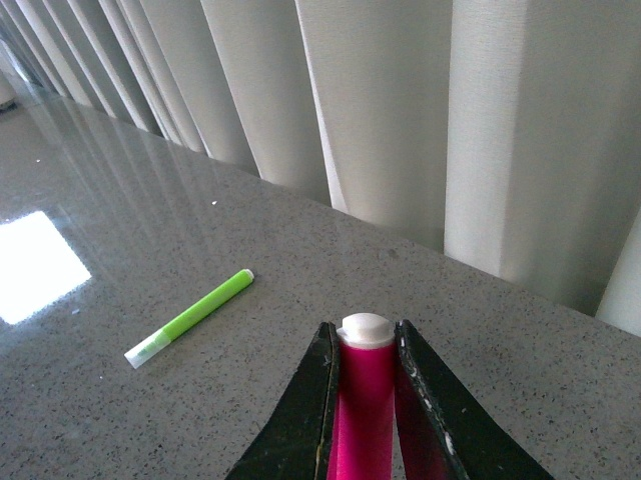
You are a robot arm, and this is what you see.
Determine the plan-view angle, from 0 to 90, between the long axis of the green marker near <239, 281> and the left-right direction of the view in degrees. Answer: 42
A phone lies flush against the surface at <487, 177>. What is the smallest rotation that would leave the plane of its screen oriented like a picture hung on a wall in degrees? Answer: 8
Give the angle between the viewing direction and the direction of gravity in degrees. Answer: 53
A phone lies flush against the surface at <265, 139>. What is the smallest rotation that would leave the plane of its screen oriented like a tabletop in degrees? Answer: 84
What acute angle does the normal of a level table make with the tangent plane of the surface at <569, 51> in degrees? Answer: 2
